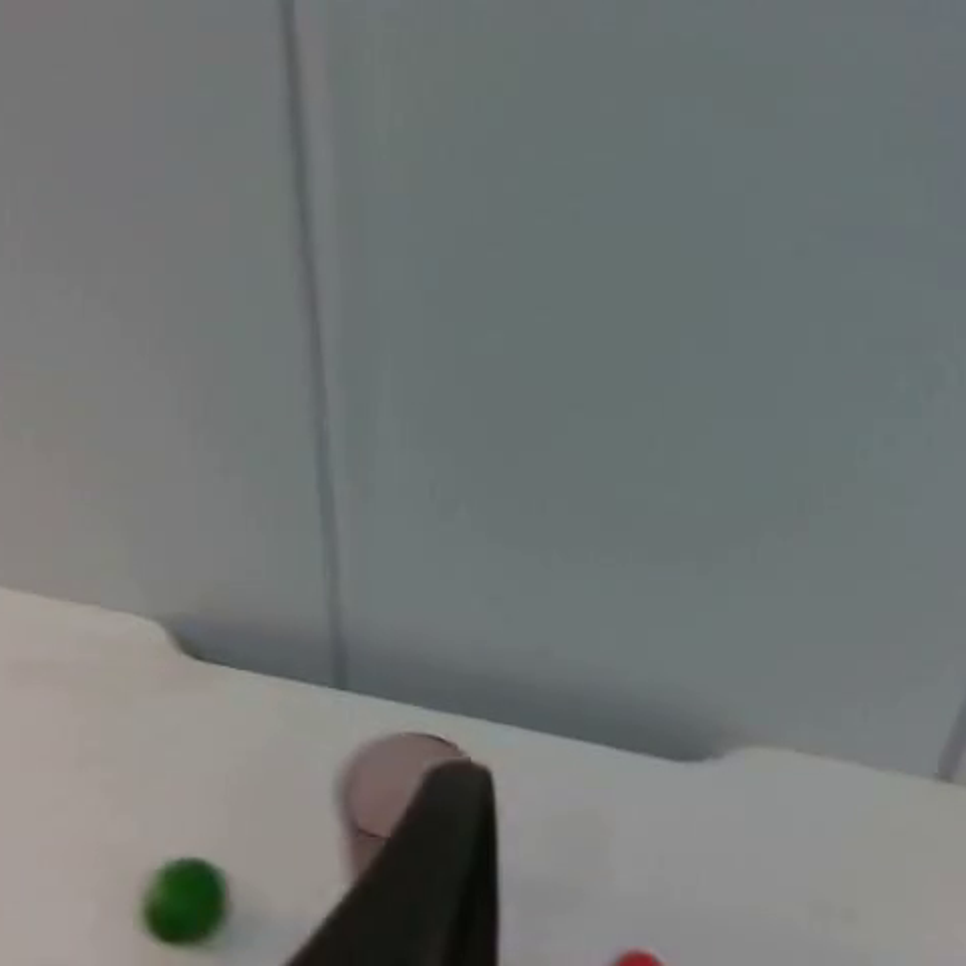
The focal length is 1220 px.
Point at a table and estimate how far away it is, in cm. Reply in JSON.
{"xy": [29, 707], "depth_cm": 79.8}
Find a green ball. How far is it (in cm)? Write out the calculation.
Position in the image: (186, 898)
Edge pixels: (143, 902), (228, 902)
Apparent span = 228 − 143 = 85 px
Real span ≈ 4.3 cm
Distance from the camera = focal length × real span ÷ apparent span = 1220 × 4.3 ÷ 85 = 61.7 cm
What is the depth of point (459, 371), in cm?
67.3
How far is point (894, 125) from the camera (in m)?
0.533
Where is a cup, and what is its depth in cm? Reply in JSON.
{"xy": [389, 791], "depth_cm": 66.0}
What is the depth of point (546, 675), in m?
0.806
